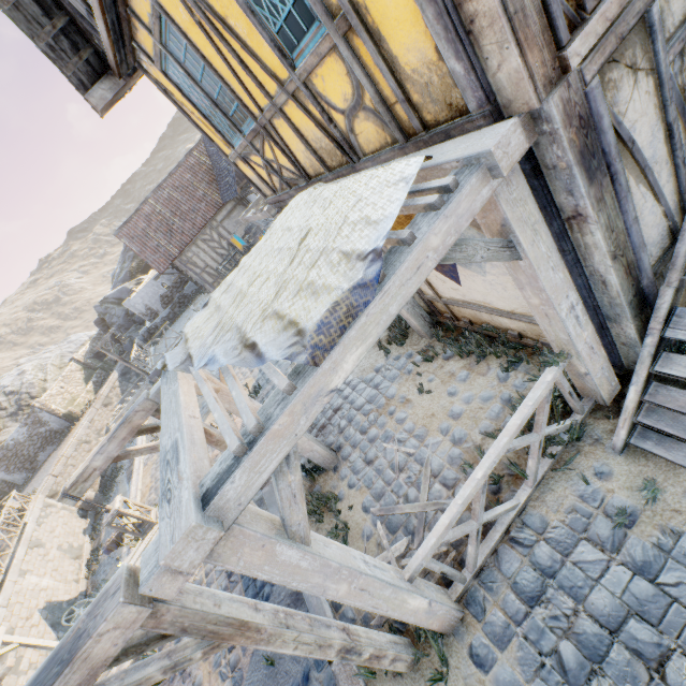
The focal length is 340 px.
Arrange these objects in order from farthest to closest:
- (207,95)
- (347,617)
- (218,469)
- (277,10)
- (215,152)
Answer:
(215,152)
(207,95)
(347,617)
(277,10)
(218,469)

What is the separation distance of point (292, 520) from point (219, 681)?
4.52 m

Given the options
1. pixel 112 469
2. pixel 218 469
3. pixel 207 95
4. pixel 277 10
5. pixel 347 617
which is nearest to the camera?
pixel 218 469

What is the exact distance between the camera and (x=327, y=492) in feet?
16.8

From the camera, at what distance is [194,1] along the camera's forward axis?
10.5 feet

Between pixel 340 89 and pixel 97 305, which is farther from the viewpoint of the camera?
pixel 97 305

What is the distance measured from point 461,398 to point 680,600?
105 inches

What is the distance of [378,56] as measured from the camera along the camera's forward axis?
2.33 metres

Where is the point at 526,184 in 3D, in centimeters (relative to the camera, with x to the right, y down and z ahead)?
(120, -104, 224)

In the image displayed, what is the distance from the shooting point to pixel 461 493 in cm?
308

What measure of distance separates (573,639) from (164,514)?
129 inches

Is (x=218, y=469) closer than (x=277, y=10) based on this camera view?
Yes

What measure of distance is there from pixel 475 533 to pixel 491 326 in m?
2.63

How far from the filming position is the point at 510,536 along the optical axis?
11.3 ft

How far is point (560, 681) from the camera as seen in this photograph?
2647 millimetres

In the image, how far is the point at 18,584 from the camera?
48.2 feet

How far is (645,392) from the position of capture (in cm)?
310

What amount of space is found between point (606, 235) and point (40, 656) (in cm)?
2059

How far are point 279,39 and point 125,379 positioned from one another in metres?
33.9

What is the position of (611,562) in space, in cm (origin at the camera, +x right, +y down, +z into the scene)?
(223, 182, 285)

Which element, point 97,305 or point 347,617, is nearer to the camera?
point 347,617

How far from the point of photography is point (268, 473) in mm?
1917

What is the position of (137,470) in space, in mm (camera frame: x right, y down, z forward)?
(-6961, 4333, 11647)
